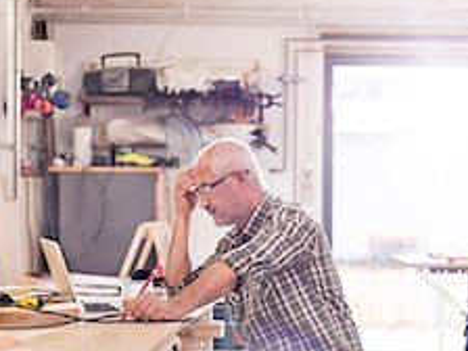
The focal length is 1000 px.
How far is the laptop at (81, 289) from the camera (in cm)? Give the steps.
Endpoints: (40, 248), (122, 304)
True size: about 28.2 cm
Size in the image = sqrt((122 - 40)^2 + (304 - 248)^2) = 99 px
Depth = focal length * true size / size in the image = 1000 * 28.2 / 99 = 284.8 cm
